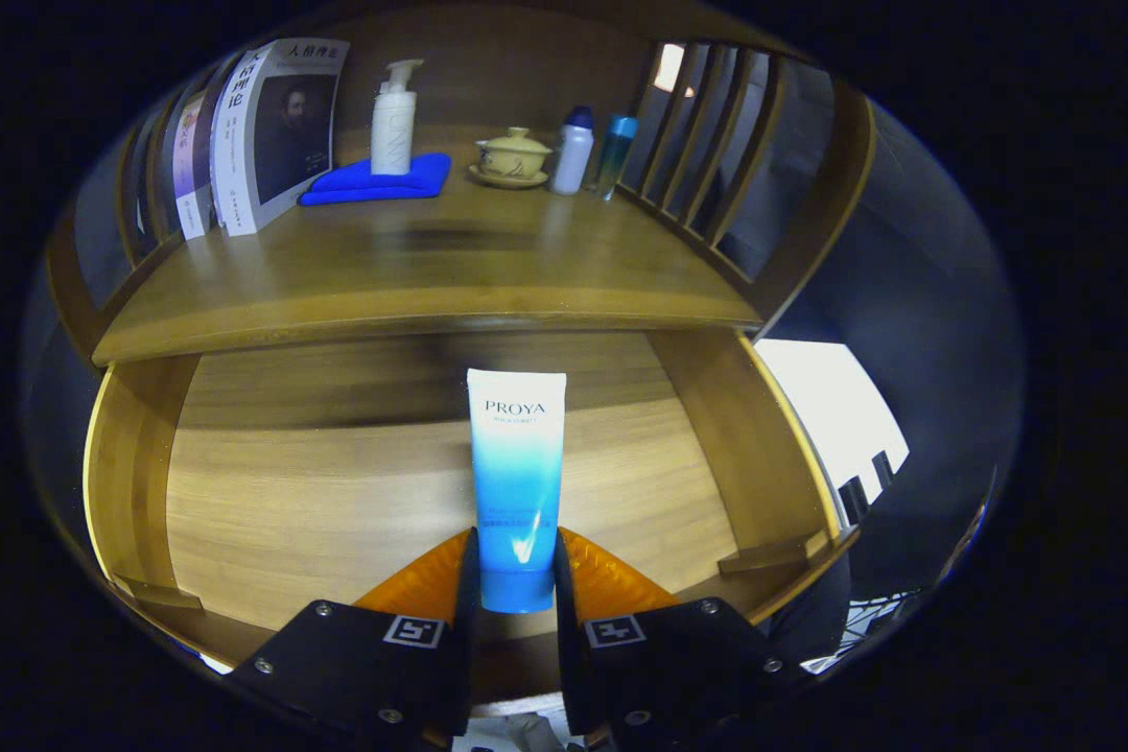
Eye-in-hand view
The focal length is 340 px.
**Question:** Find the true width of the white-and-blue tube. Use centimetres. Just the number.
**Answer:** 3.1

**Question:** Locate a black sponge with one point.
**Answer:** Not in the image.

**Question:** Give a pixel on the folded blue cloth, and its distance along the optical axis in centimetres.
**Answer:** (379, 180), 23.9 cm

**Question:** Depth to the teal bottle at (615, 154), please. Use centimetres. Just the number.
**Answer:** 28.8

